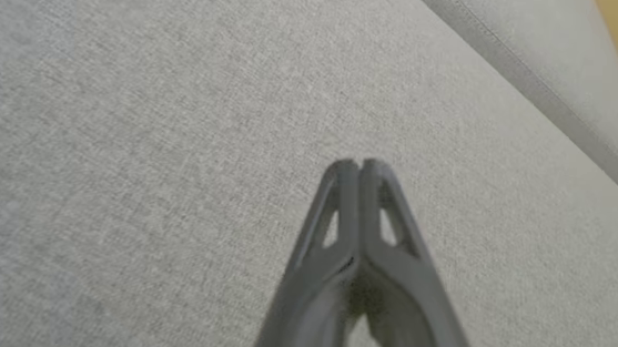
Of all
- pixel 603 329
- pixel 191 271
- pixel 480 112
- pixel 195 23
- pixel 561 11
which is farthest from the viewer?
pixel 561 11

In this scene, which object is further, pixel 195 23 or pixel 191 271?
pixel 195 23

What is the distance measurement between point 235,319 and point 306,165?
2.77 inches

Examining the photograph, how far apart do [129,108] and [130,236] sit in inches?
1.75

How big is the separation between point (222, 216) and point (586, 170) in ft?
1.23

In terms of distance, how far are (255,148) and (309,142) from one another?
28 millimetres

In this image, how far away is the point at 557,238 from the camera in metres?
0.32

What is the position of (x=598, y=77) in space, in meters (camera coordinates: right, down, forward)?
(0.424, -0.140, 0.751)

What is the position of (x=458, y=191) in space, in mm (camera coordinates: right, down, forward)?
(78, 9, 279)

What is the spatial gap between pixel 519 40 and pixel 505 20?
32 millimetres

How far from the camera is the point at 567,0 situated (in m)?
0.83

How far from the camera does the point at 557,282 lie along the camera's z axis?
0.30 metres

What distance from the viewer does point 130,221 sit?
0.544ft

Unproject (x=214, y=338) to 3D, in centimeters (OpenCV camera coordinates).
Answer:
(-2.7, 4.8, 16.6)

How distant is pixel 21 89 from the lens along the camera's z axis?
16.4 cm

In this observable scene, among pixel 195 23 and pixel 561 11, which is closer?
pixel 195 23

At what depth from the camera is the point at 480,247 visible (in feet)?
0.87

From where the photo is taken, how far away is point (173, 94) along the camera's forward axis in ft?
0.64

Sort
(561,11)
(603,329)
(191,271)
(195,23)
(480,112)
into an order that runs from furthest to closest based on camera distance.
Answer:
(561,11) → (480,112) → (603,329) → (195,23) → (191,271)

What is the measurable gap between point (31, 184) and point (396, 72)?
204 mm

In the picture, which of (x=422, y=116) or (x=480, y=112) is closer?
(x=422, y=116)

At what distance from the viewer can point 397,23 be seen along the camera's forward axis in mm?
345

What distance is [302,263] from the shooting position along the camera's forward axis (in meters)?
0.08
